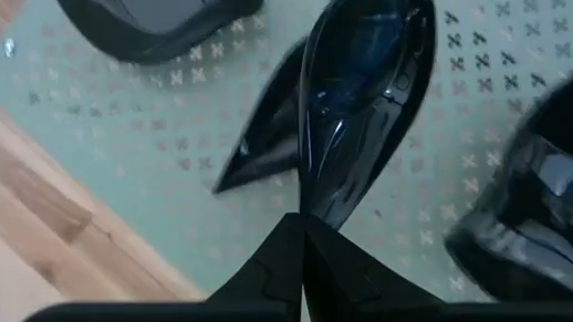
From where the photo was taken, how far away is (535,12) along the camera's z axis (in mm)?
301

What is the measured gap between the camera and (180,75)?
331 mm

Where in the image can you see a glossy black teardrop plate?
[361,87]

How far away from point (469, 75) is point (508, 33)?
0.143ft

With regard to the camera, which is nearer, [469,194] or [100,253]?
[469,194]

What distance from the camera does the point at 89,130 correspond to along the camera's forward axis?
33.8cm

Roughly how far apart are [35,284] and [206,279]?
0.177 metres

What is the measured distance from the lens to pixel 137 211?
330 mm

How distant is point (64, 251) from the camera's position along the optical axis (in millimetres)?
336

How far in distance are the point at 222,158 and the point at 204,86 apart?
0.069 m

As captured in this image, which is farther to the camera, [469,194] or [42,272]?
[42,272]

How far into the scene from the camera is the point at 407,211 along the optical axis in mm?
308

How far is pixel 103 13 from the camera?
0.157 meters

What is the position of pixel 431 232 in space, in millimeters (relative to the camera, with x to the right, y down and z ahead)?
(122, 60, 305)

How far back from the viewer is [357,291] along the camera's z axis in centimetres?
6.2

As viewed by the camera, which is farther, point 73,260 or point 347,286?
point 73,260

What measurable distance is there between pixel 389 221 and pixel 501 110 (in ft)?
0.421

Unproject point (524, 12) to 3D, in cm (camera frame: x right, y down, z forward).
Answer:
(19.2, -12.0, 30.1)
